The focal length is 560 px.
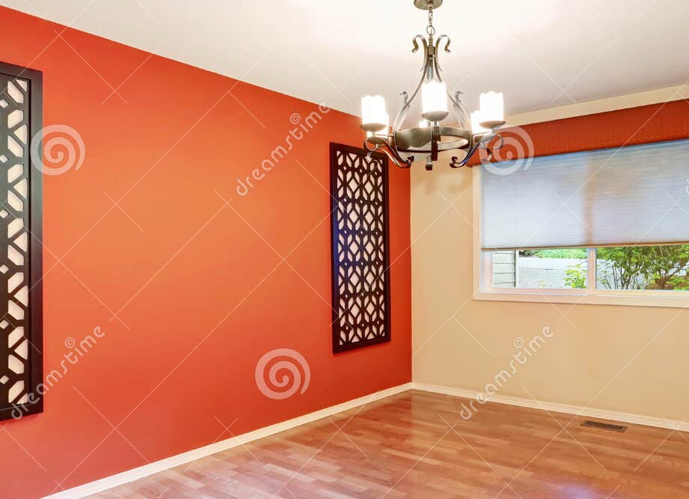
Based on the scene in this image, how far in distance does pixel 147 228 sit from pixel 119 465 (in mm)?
1375

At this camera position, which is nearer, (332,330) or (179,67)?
(179,67)

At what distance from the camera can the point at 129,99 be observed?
3427mm

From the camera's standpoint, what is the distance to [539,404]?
14.8 ft

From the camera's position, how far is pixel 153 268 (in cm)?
348

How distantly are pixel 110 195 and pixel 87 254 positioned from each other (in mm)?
362

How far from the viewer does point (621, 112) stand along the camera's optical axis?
4073mm

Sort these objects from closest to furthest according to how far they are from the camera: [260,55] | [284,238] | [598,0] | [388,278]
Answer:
[598,0] → [260,55] → [284,238] → [388,278]

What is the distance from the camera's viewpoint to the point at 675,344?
384 cm

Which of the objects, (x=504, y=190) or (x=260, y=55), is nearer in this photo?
(x=260, y=55)

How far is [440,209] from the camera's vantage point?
522cm

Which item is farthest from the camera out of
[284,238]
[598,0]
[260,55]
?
[284,238]

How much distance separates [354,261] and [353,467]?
192 cm

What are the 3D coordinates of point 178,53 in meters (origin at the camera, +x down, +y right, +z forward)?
(-1.17, -0.98, 3.54)

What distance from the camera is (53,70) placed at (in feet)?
10.2

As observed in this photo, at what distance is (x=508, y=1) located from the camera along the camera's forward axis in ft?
9.08

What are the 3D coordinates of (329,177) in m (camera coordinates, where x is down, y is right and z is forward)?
(-0.58, -0.10, 4.62)

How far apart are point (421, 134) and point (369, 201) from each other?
2406 mm

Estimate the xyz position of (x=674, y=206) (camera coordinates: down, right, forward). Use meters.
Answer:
(-0.31, 2.41, 3.89)

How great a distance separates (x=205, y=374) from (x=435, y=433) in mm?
1652

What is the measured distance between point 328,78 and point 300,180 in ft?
2.65

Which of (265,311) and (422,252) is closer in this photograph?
(265,311)

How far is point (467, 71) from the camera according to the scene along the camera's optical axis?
149 inches
